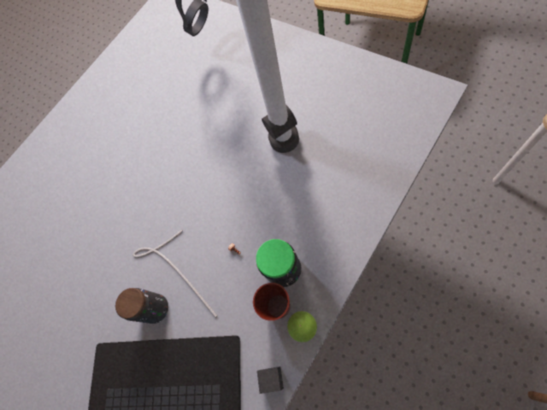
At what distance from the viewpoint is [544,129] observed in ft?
3.831

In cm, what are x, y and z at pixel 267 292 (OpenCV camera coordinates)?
(-1.2, 19.2, 79.8)

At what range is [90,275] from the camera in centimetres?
94.5

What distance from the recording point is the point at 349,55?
1.052 m

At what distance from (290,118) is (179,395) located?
2.209 feet

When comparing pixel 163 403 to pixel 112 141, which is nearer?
pixel 163 403

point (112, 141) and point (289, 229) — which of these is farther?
point (112, 141)

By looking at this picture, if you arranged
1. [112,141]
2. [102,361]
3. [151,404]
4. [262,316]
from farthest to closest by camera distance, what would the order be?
[112,141]
[102,361]
[151,404]
[262,316]

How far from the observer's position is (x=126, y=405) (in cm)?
80.0

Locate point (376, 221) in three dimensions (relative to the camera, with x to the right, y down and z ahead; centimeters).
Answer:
(24.4, 3.9, 86.2)

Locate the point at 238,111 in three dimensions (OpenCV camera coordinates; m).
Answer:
(-0.100, -0.270, 1.050)

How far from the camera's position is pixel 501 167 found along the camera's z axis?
1.572 m

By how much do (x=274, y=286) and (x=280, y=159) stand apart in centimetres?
35.6

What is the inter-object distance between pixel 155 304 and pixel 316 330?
35.9 centimetres

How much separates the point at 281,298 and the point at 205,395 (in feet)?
0.853

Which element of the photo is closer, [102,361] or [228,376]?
[228,376]

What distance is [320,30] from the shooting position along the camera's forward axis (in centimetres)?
161.0

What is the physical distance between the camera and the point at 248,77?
3.574ft

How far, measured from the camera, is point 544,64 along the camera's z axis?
5.621 feet

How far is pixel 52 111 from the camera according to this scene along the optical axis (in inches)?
46.56

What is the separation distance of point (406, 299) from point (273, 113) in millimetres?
1006

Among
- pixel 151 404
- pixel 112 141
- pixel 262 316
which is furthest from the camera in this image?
pixel 112 141

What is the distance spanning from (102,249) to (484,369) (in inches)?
53.30
